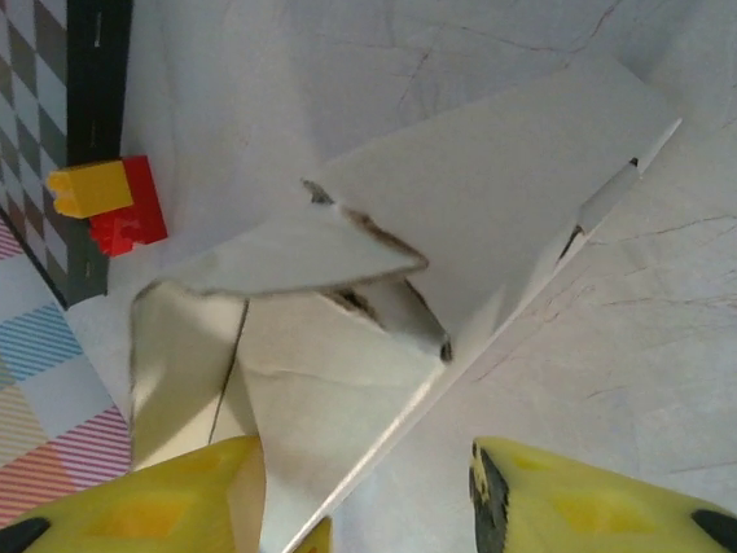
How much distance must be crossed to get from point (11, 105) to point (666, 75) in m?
0.45

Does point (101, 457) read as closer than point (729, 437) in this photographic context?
No

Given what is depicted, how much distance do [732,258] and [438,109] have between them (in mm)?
114

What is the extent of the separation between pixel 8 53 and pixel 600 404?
442 mm

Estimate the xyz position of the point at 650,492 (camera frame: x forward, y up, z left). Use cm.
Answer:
(7.0, -2.9, -3.8)

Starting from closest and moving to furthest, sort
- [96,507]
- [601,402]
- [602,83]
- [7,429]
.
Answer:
1. [96,507]
2. [602,83]
3. [601,402]
4. [7,429]

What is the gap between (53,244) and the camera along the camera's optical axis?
448mm

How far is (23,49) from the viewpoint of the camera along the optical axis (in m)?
0.34

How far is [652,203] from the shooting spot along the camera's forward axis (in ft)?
0.55

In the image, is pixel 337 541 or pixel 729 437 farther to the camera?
pixel 337 541

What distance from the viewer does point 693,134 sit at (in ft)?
0.50

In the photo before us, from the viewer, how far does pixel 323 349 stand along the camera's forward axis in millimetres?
75

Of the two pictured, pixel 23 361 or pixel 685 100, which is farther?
pixel 23 361

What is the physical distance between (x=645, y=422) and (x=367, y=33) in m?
0.19

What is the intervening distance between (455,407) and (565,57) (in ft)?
0.55

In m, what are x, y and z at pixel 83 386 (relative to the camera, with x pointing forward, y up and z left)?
(0.696, -0.153, 0.396)

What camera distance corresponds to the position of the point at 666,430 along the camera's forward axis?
19.2 centimetres

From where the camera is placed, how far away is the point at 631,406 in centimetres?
19.7

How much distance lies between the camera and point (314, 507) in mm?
97

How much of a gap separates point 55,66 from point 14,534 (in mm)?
345

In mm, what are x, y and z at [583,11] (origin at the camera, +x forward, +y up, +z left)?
(158, 83, -67)

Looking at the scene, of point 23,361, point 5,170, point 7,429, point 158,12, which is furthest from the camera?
point 23,361

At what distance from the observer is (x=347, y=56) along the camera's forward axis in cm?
22.1
